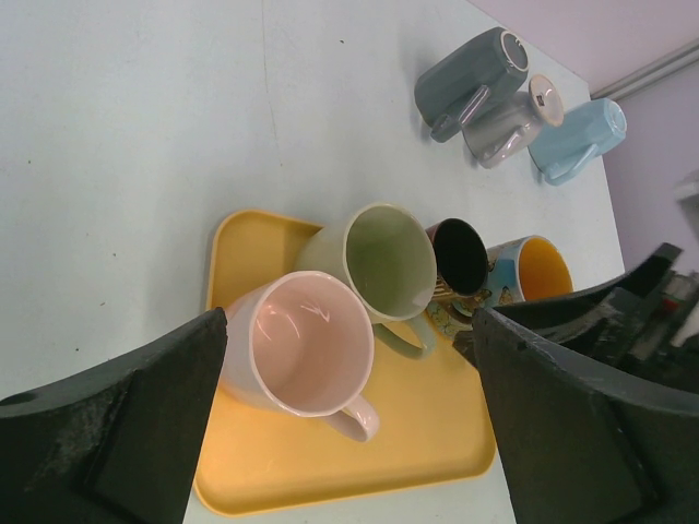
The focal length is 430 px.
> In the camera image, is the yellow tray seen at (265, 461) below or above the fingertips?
Below
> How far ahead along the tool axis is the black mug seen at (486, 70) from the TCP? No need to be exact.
14 in
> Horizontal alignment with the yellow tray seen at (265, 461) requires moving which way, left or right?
Left
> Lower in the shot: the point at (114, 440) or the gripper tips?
The point at (114, 440)
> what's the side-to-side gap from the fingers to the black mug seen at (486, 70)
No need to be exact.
Right: 6 in
